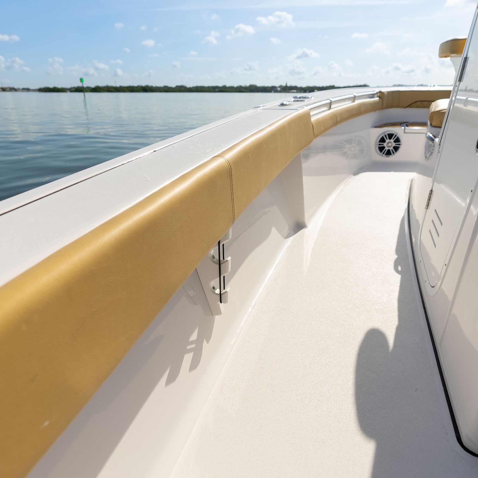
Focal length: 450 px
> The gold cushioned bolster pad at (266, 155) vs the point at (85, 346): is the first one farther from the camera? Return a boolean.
true
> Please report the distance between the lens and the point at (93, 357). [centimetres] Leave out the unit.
81.8
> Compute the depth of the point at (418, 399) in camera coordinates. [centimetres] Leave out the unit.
148.4
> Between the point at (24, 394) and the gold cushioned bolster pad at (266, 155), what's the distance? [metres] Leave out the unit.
1.255
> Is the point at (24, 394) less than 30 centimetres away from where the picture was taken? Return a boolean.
false
